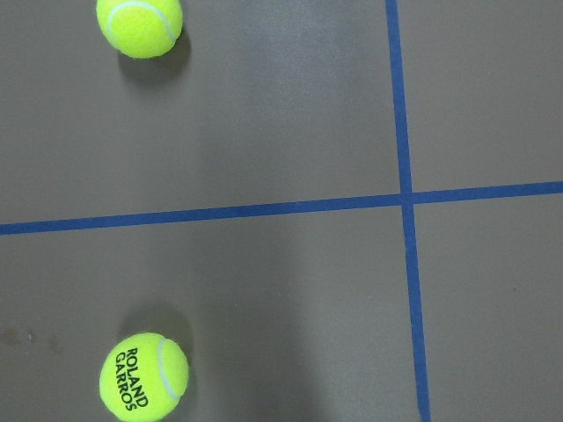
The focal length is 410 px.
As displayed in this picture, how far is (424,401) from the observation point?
1.150 ft

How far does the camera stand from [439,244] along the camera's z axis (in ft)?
1.157

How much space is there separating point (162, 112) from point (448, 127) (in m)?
0.258

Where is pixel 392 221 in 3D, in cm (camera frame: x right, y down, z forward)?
(9.8, 1.0, 35.6)

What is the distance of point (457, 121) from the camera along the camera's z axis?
1.162ft

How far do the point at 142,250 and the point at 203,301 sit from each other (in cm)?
7.4

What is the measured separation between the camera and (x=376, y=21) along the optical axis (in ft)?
1.187

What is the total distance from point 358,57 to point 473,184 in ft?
0.494

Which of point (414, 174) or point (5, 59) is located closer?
point (414, 174)

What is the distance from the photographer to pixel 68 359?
378 mm

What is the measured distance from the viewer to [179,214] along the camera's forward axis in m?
0.372

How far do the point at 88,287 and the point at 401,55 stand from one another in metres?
0.355

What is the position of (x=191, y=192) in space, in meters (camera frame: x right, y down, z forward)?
(-0.083, -0.015, 0.372)

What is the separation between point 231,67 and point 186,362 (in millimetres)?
263

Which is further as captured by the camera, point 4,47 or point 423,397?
point 4,47

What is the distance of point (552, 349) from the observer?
13.51 inches

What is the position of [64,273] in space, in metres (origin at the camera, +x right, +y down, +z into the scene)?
(-0.203, 0.060, 0.380)

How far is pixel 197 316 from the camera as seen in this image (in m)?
0.368

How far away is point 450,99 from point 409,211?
0.104 metres

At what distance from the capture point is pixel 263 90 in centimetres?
36.9
